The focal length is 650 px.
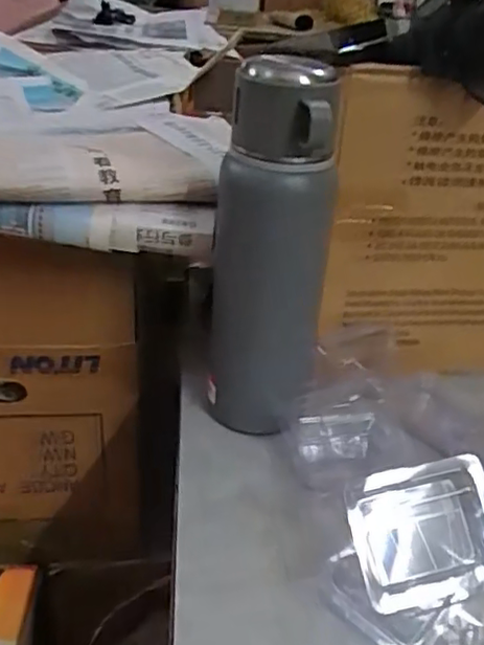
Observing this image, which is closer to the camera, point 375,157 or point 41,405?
point 375,157

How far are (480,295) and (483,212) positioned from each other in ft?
0.268

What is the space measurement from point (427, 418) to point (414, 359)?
0.090 meters

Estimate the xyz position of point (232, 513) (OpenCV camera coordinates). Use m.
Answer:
(-0.006, 0.136, 0.464)

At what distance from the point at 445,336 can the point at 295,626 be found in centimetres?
31.5

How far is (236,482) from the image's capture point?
48.7 cm

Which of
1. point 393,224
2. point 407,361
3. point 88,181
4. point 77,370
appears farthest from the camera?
point 77,370

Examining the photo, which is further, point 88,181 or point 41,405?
point 41,405

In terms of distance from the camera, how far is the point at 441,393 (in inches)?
21.73

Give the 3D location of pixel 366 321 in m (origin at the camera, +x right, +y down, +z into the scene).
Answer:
(0.111, -0.001, 0.577)

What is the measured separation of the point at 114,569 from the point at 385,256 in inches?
20.61

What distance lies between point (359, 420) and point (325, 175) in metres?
0.199

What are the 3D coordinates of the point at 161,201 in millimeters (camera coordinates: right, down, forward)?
(-62, -94, 513)

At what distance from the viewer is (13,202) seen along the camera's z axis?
0.493m

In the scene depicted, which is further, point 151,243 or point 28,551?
point 28,551

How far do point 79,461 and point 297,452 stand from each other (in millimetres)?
321

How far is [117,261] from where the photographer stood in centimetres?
67.9

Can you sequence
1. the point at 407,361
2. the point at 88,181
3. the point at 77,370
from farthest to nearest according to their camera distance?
the point at 77,370 → the point at 407,361 → the point at 88,181

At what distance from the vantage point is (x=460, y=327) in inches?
23.40

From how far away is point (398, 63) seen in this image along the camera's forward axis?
0.474 m

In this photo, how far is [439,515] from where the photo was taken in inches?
15.69

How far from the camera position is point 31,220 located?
501 mm

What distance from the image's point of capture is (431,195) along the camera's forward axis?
52.5 cm
